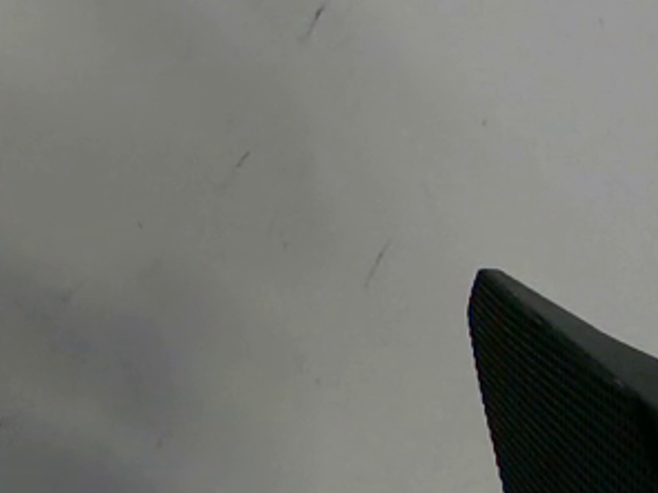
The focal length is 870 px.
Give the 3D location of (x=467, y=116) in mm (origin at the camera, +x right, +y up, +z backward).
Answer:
(50, 48, -318)

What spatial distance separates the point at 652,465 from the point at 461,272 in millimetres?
241

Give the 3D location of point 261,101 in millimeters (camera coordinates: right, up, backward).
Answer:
(-22, 46, -273)

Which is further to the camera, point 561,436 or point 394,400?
point 394,400

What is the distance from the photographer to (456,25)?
1.020 feet

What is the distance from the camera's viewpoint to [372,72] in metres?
0.29

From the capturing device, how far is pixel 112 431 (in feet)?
0.85

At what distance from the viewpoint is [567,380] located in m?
0.11

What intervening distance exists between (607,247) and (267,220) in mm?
157

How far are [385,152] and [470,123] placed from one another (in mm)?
39

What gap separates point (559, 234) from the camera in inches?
13.75

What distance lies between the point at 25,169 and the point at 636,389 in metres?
0.19

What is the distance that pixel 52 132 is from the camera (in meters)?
0.24

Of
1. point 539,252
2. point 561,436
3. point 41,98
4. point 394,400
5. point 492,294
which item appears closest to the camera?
point 561,436

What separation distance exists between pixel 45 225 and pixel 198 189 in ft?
0.16

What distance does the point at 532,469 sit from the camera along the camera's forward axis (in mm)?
121

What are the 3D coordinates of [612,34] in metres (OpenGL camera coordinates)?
(0.113, 0.085, -0.352)

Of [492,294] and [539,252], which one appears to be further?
[539,252]

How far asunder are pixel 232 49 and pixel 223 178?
0.132 ft

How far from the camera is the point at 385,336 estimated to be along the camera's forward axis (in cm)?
31.0

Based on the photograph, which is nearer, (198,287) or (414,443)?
(198,287)

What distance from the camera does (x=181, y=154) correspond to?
0.26m

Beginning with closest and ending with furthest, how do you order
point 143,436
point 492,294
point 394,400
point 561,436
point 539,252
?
point 561,436 < point 492,294 < point 143,436 < point 394,400 < point 539,252
